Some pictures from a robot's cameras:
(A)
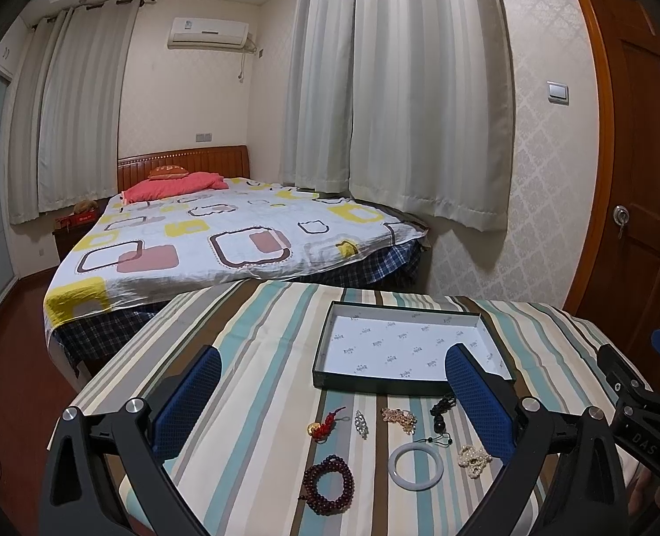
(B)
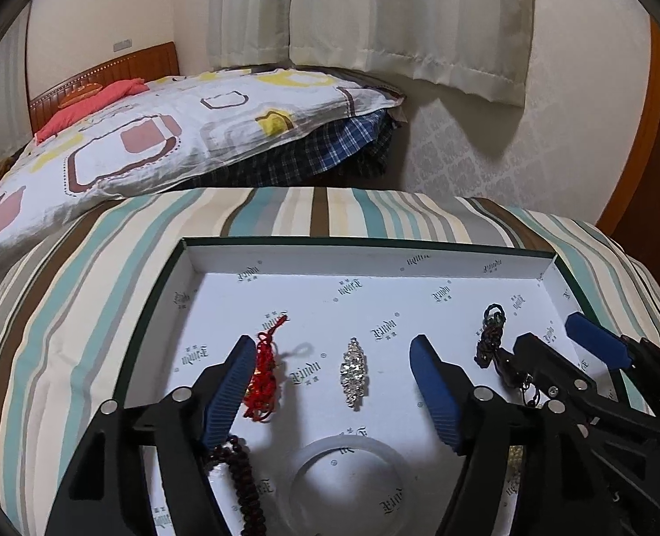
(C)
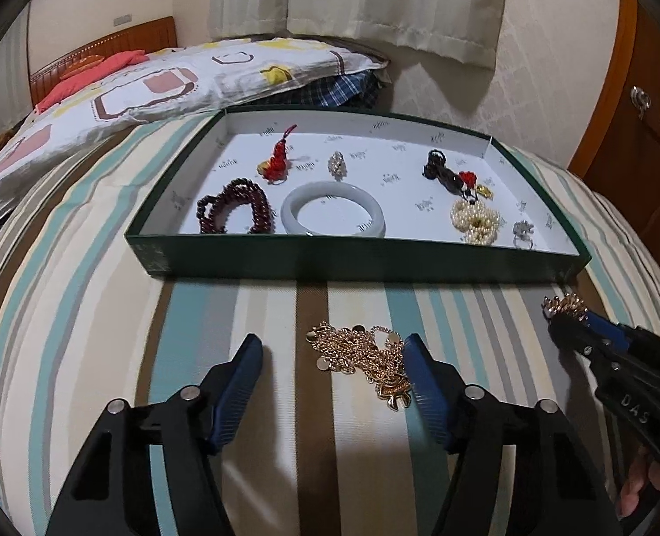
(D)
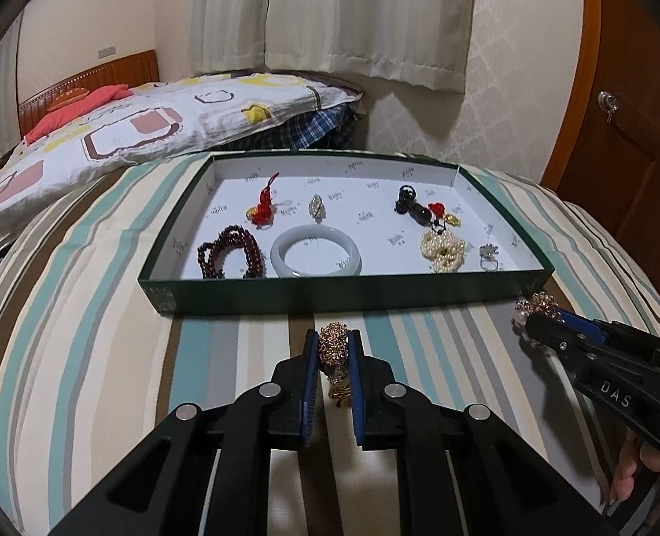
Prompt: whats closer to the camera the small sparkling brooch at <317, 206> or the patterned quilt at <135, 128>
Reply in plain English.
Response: When the small sparkling brooch at <317, 206> and the patterned quilt at <135, 128> are compared by distance to the camera, the closer is the small sparkling brooch.

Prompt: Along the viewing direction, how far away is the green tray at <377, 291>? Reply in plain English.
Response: The green tray at <377, 291> lies at roughly 16.9 cm from the camera.

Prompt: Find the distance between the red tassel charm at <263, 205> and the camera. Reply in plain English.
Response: The distance between the lens and the red tassel charm at <263, 205> is 25.0 cm.

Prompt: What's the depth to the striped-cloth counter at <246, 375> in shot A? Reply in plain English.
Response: The striped-cloth counter at <246, 375> in shot A sits 39.4 cm from the camera.

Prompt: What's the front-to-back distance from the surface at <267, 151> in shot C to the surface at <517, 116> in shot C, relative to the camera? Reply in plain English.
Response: Along the viewing axis, the surface at <517, 116> in shot C lies beyond the surface at <267, 151> in shot C by 34.9 cm.

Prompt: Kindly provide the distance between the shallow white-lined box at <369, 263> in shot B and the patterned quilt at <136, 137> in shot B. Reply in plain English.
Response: The real-world distance between the shallow white-lined box at <369, 263> in shot B and the patterned quilt at <136, 137> in shot B is approximately 54.4 cm.

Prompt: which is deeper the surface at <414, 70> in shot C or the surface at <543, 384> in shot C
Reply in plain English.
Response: Comparing how far the surface at <414, 70> in shot C and the surface at <543, 384> in shot C are from the camera, the farther is the surface at <414, 70> in shot C.

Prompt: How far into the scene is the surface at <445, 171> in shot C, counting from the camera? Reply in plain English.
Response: From the look of it, the surface at <445, 171> in shot C is 23.1 cm from the camera.

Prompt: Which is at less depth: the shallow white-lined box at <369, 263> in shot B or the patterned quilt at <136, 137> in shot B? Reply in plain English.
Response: Weighing the shallow white-lined box at <369, 263> in shot B against the patterned quilt at <136, 137> in shot B for camera distance, the nearer is the shallow white-lined box.

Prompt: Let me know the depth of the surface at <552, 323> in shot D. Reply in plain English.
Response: The surface at <552, 323> in shot D lies at roughly 13.1 cm from the camera.

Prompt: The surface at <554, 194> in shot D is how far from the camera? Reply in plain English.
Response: Measured from the camera, the surface at <554, 194> in shot D is 45.5 cm away.

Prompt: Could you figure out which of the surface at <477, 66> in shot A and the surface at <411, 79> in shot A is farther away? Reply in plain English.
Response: Given the surface at <477, 66> in shot A and the surface at <411, 79> in shot A, the farther one from the lens is the surface at <411, 79> in shot A.

